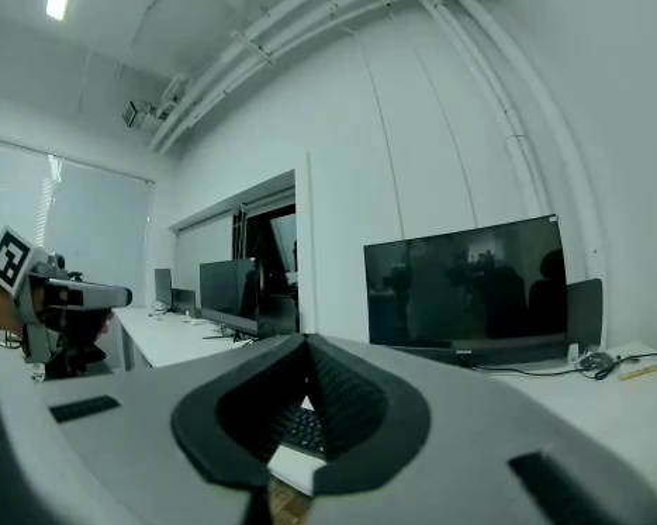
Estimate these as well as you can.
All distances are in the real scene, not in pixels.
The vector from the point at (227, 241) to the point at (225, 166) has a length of sixty-nine centimetres.
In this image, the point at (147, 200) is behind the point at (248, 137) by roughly fifty-four centimetres.
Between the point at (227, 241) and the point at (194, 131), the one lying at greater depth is the point at (194, 131).
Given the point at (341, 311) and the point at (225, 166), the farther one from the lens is the point at (225, 166).
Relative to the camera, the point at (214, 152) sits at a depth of one hundred eighty centimetres.
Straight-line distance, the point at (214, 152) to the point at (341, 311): one hundred ninety-seven centimetres.
